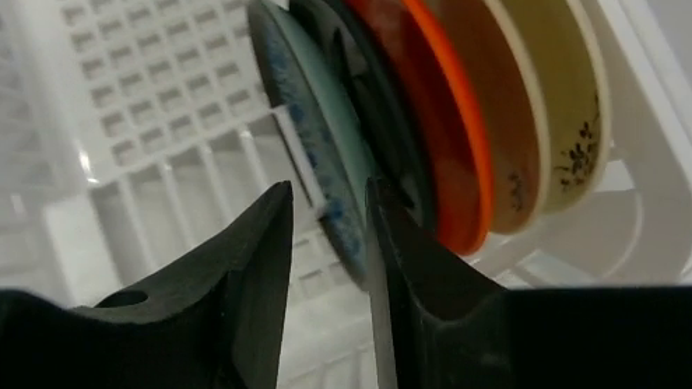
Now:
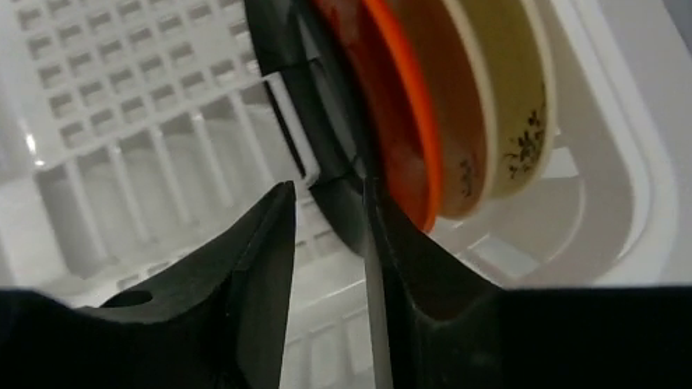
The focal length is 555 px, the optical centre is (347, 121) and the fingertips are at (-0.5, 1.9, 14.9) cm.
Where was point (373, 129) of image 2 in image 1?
[422, 142]
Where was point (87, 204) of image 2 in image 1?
[139, 221]
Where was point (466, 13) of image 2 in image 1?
[514, 23]
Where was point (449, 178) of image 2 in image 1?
[499, 192]
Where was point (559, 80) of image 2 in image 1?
[613, 90]
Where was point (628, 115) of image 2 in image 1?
[689, 125]
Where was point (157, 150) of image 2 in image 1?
[206, 167]
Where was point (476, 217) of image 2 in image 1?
[527, 232]
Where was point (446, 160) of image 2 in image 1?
[496, 173]
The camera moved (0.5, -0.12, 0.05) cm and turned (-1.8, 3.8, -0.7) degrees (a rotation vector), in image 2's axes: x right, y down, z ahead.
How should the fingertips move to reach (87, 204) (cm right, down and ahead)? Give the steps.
In image 1: (139, 221)
Lens distortion: small
Corrected for the turn = (139, 221) rotated by (1.8, -3.8, 0.7) degrees = (96, 203)
Parallax in x = 96 − 87 = 9 px, too small to triangulate
Depth ≈ 29.9 cm
Right of the camera ≈ -14.2 cm
Down from the camera ≈ 4.5 cm
From the fingertips = (right, down, depth) − fingertips = (-14.2, 4.5, 29.9) − (-0.5, 1.9, 14.9) = (-13.7, 2.6, 15.0) cm
Between the fingers? no
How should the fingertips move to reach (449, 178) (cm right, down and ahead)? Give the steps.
In image 1: (499, 192)
Lens distortion: small, but there's too little parallax to triangulate reliably
Depth ≈ 22.5 cm
Right of the camera = (x − centre x) × depth ÷ focal length = (449 − 347) × 22.5 ÷ 555 = 4.1 cm
Down from the camera = (y − centre y) × depth ÷ focal length = (178 − 121) × 22.5 ÷ 555 = 2.3 cm
From the fingertips = (right, down, depth) − fingertips = (4.1, 2.3, 22.5) − (-0.5, 1.9, 14.9) = (4.6, 0.4, 7.6) cm
Between the fingers? no
